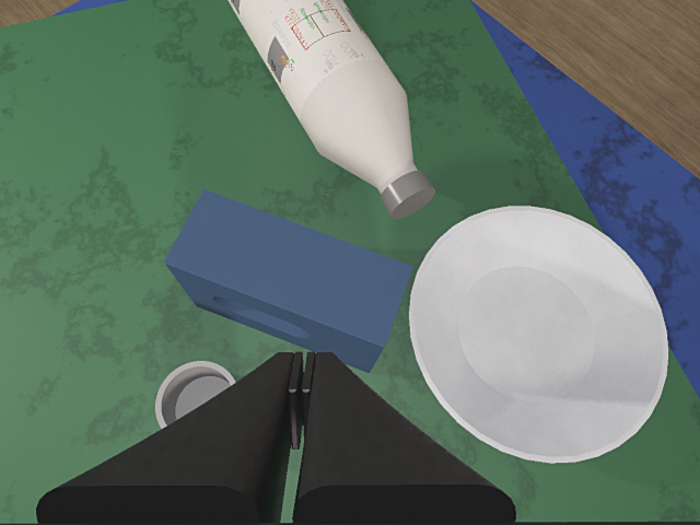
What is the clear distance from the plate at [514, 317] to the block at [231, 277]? about 0.007m
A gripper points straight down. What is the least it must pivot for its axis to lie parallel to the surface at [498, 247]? about 58°
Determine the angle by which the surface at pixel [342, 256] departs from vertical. about 90°
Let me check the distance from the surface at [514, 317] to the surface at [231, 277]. about 0.173m
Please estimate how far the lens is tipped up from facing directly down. about 21°
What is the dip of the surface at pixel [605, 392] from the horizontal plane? about 33°
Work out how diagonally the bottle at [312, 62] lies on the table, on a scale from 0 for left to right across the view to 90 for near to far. about 62°
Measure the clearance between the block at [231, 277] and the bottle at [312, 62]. about 0.043m
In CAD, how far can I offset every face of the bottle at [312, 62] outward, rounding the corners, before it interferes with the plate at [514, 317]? about 0.021m
